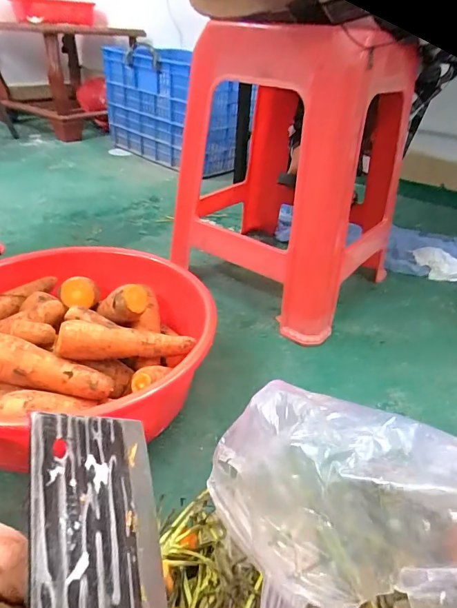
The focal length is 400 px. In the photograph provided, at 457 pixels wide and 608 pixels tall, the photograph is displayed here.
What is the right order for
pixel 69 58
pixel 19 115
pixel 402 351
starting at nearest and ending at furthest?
pixel 402 351
pixel 19 115
pixel 69 58

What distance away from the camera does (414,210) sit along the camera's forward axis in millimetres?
1321

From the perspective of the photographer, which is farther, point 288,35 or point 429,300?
point 429,300

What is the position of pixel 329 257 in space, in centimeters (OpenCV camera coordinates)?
(17.3, -8.0, 69.4)

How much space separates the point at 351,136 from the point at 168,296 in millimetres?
380

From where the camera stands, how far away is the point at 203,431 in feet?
1.813

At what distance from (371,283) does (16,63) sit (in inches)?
81.79

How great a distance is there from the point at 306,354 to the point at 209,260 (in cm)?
35.2

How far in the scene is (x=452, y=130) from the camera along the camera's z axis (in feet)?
3.680

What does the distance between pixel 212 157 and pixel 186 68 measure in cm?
37.0

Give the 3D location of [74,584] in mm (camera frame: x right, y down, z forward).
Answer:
(-68, 125, 180)

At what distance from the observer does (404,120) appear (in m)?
0.780

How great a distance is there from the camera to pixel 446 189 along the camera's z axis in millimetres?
1326

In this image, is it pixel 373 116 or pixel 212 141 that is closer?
pixel 373 116

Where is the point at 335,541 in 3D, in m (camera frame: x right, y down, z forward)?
(0.067, 0.149, 0.253)

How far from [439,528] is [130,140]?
66.78 inches

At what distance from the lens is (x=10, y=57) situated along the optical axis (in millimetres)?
1988

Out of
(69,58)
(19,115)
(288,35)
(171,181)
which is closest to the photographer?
(288,35)

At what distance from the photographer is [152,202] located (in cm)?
122.7

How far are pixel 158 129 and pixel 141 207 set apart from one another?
469 millimetres

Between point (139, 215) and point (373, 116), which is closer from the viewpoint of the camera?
point (373, 116)

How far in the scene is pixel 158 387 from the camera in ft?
1.421

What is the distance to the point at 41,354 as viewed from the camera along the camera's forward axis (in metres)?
0.466
